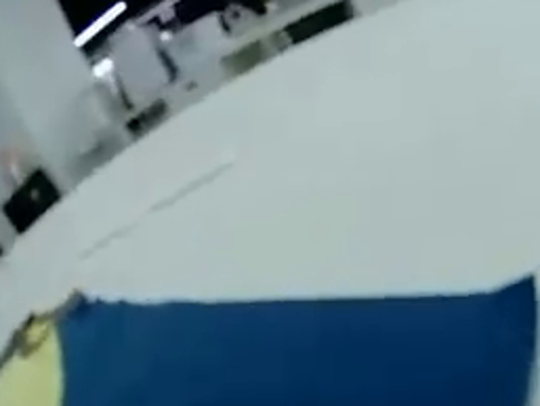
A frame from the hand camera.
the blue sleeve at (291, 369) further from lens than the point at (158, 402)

Nope

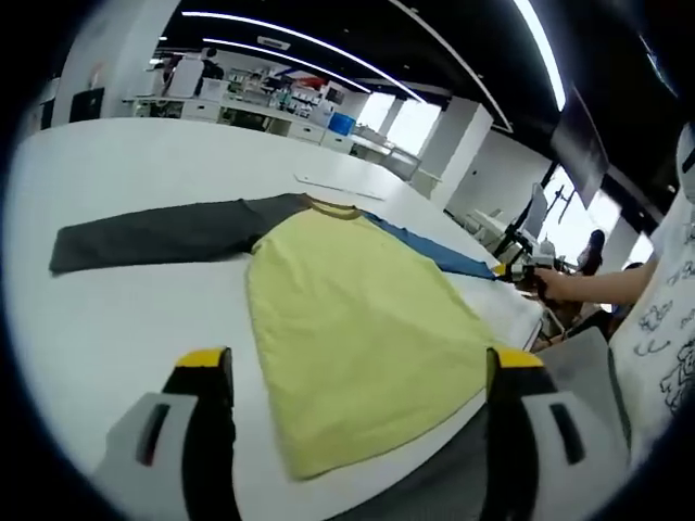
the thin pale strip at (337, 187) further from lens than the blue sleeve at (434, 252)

Yep

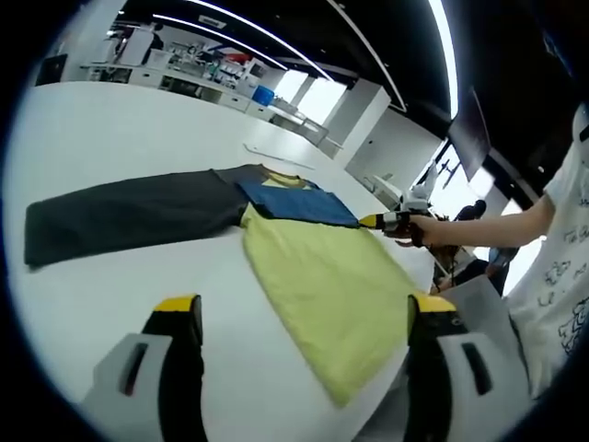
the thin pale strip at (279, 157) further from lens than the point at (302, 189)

Yep

